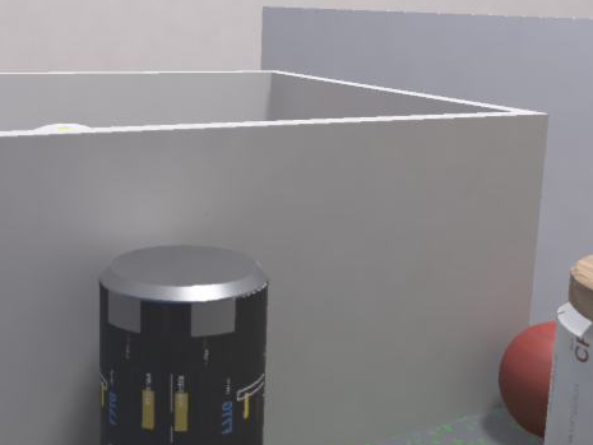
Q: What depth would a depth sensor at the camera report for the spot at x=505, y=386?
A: 48.3 cm
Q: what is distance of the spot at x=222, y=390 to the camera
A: 33.9 cm
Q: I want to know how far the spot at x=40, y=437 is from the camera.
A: 38.4 cm
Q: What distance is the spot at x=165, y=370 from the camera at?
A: 33.2 cm
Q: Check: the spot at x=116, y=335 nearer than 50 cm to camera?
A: Yes
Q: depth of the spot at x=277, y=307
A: 43.2 cm
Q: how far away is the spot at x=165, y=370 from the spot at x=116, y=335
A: 2.3 cm
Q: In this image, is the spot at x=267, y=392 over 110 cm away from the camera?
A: No
